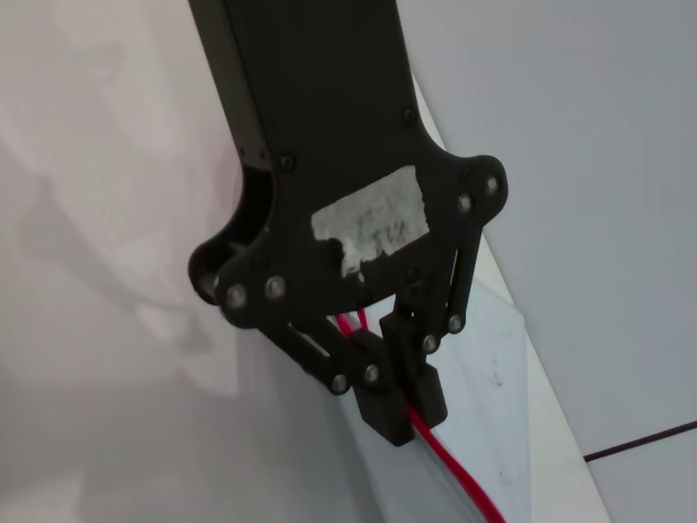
(1) Which has the larger depth value, point 505,67 or point 661,136?
Solution: point 505,67
(2) 23 centimetres — is point 553,153 closer than that to the camera?
Solution: No
(3) Estimate depth: point 659,379. Give it in cm. Roughly is fine.
Solution: 41
(4) Estimate how far from the lens point 619,253 is. Give it in cm. Roughly is fine.
Solution: 42
